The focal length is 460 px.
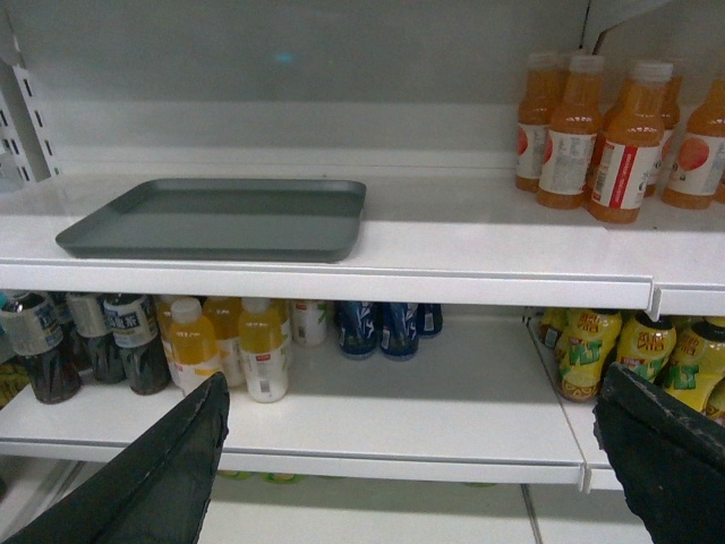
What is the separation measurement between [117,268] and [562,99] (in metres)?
0.613

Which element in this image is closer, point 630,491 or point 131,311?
point 630,491

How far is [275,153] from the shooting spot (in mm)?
773

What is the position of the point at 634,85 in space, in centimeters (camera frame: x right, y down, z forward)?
(32.7, -23.5, 54.8)

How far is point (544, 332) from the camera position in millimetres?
833

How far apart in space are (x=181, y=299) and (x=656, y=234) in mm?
645

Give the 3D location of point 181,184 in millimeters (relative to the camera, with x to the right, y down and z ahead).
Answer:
(-290, -145, 699)

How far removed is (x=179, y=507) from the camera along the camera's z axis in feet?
0.252

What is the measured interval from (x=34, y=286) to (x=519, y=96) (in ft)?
2.323

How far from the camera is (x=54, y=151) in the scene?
793 mm

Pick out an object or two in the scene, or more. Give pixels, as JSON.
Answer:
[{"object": "tray", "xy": [221, 217]}]

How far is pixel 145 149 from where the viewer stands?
78.2 cm

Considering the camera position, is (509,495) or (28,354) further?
(509,495)

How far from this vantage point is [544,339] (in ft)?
2.736

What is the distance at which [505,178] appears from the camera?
0.764m

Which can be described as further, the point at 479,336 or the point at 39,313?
the point at 479,336

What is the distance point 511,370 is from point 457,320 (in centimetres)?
16.3

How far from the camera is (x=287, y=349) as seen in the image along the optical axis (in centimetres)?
70.1
